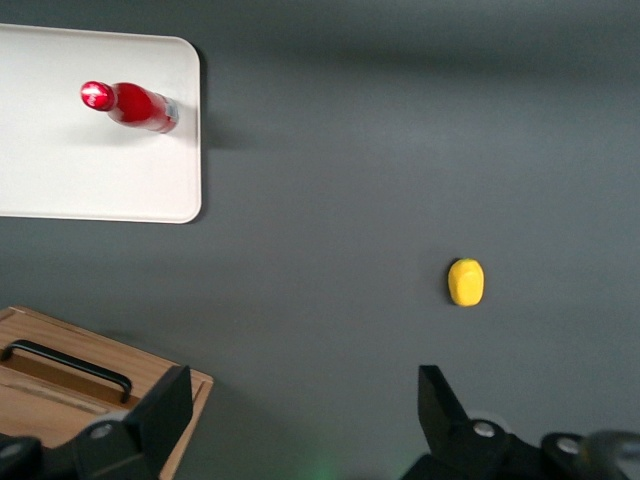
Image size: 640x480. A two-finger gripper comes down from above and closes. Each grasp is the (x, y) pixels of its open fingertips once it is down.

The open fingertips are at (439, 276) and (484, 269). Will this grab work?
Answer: Yes

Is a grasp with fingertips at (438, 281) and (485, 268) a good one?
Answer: Yes

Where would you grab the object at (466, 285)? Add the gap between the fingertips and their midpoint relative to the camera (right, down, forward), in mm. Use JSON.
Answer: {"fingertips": [[438, 280], [486, 281]], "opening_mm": 81, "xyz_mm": [227, 68, 634]}

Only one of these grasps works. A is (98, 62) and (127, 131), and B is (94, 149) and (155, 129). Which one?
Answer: A

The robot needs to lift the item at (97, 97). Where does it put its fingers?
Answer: [[112, 125], [121, 79]]

